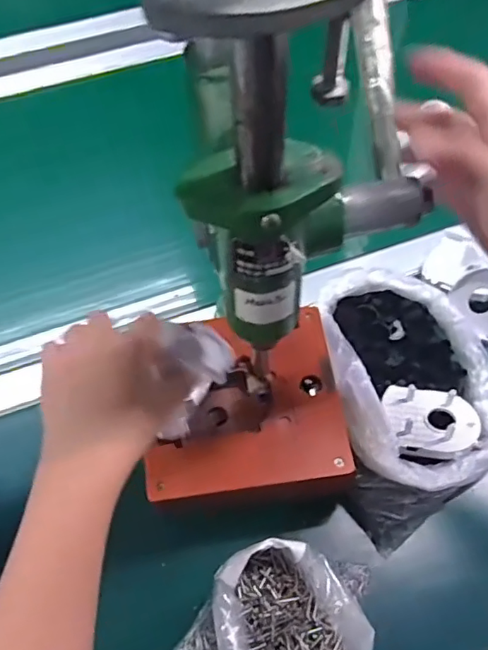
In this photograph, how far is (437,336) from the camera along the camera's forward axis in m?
0.506

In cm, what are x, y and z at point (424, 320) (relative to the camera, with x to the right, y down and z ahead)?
(17.0, 0.3, 50.8)

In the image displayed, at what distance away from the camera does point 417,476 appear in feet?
1.298

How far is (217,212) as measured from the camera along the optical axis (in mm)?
261

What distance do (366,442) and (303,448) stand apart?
5.1 cm

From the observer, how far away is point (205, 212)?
10.31 inches

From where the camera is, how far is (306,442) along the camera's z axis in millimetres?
393

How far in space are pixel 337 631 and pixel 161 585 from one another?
0.141 meters

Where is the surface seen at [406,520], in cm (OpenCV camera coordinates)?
(12.9, 15.7, 39.9)

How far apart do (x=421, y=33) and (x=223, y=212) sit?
1.293m

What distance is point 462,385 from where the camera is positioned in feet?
1.552

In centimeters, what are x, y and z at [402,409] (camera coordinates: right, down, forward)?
(13.6, 7.7, 45.0)

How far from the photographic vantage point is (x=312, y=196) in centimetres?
26.1

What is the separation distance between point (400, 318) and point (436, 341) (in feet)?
0.132

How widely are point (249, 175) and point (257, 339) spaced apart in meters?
0.112

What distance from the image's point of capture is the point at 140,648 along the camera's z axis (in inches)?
14.02

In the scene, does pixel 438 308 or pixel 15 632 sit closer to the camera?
pixel 15 632

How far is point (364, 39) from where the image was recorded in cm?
32.2

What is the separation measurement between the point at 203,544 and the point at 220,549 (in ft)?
0.049
